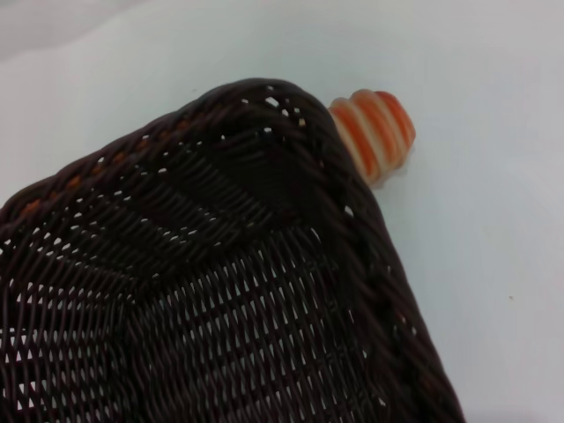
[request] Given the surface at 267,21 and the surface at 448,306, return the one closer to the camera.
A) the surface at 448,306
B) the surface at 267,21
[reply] A
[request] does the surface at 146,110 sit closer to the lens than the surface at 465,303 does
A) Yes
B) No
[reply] B
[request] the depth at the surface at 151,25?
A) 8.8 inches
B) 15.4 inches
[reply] B
